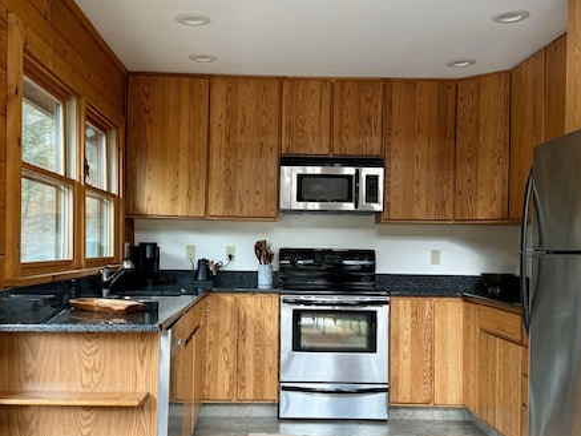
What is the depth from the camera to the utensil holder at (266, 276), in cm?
417.6
